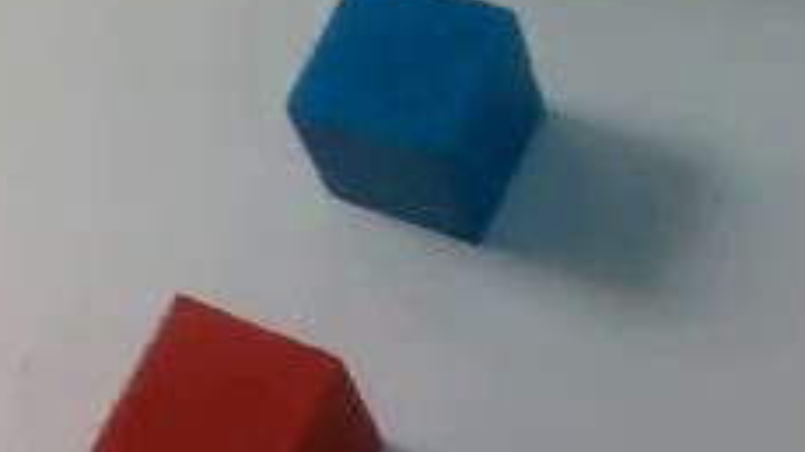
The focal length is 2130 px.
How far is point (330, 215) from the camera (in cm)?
61.2
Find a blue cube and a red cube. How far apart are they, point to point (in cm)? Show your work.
Blue cube: pixel (418, 103), depth ≈ 56.2 cm
Red cube: pixel (229, 401), depth ≈ 52.8 cm
Gap across the image ≈ 8.8 cm
Depth gap = 56.2 - 52.8 = 3.4 cm
Straight-line distance = √(gap across the image² + depth gap²) = √(8.8² + 3.4²) = 9.4 cm
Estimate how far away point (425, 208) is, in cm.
58.9
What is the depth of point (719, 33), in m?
0.616
